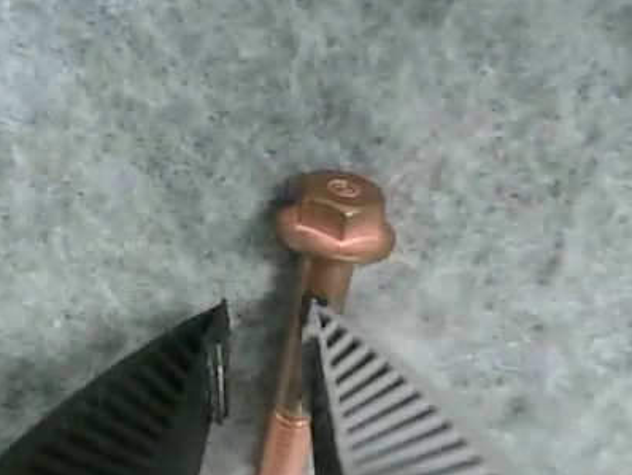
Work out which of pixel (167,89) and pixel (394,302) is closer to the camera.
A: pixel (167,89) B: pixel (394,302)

A

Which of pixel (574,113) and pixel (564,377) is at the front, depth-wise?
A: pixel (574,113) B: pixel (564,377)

A

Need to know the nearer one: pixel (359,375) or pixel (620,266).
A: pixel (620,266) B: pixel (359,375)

B

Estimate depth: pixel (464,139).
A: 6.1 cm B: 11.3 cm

B

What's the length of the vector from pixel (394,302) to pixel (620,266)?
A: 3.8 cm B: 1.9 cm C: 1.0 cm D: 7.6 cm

A

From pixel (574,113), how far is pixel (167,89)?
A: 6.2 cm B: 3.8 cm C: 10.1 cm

A

